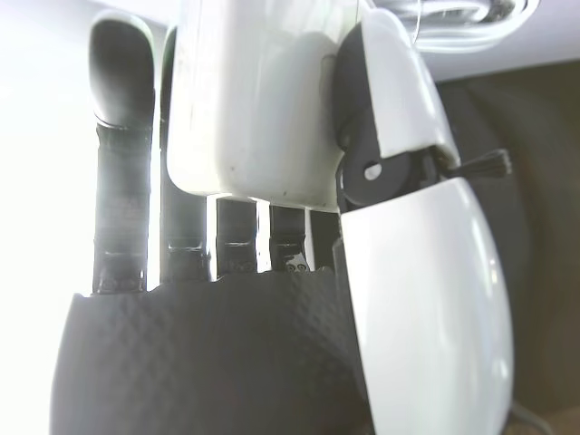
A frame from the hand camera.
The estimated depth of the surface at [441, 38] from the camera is 25 centimetres.
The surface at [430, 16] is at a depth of 24 centimetres.
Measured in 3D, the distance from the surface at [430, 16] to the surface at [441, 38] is 2 centimetres.
